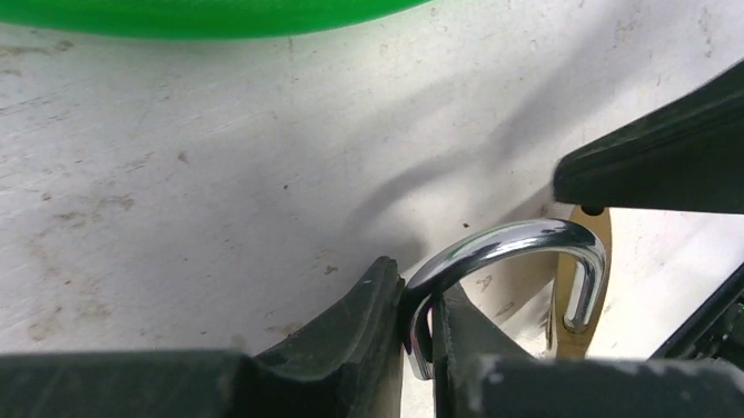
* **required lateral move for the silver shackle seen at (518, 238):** right
